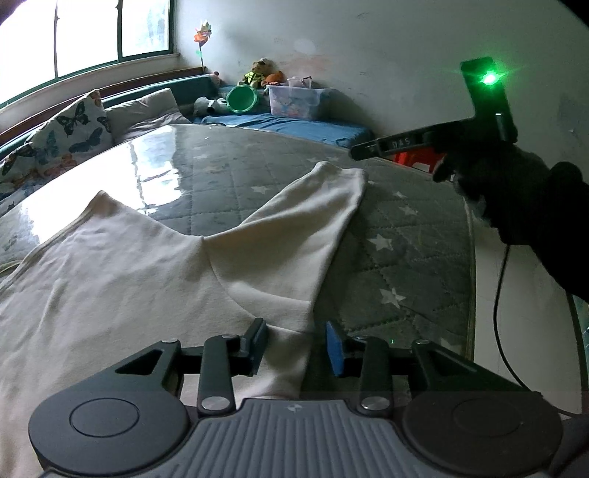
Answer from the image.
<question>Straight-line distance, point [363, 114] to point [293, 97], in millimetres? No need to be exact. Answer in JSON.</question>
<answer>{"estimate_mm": 526}</answer>
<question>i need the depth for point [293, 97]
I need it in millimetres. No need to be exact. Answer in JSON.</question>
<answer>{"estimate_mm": 1721}</answer>
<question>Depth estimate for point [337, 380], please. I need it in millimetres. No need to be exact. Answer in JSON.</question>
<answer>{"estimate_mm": 153}</answer>
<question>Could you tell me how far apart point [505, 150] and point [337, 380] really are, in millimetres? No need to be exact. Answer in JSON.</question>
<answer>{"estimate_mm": 234}</answer>
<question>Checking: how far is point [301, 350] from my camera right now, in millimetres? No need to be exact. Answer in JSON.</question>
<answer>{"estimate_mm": 156}</answer>
